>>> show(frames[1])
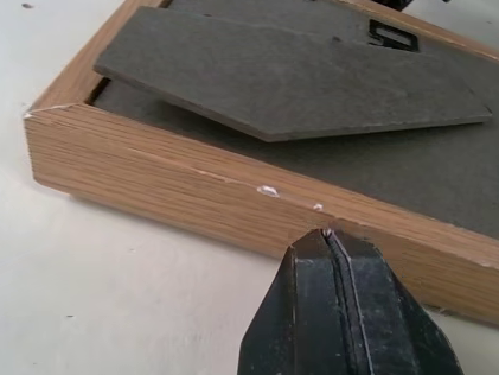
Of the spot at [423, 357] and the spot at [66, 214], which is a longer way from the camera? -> the spot at [66, 214]
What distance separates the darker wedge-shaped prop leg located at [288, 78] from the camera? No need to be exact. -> roughly 12 cm
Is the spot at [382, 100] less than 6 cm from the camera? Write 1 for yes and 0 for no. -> 0
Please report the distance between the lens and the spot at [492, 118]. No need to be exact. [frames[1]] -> roughly 15 cm
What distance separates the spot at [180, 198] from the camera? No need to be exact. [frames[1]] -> roughly 11 cm
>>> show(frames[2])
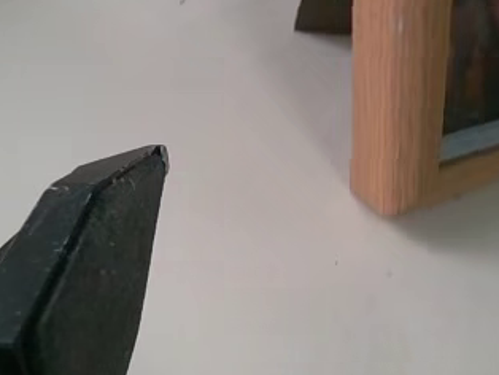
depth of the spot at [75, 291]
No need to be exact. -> roughly 7 cm
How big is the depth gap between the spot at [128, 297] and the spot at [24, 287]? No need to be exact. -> roughly 2 cm
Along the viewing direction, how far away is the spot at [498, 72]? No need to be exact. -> roughly 20 cm
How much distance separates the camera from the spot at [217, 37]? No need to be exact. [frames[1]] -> roughly 13 cm
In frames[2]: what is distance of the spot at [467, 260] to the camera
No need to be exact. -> roughly 20 cm
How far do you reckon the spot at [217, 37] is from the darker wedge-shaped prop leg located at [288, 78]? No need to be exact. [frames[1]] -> roughly 2 cm
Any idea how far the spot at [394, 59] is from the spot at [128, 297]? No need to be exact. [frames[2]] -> roughly 12 cm
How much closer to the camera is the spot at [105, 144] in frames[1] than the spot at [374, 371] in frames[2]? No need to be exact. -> 7 cm
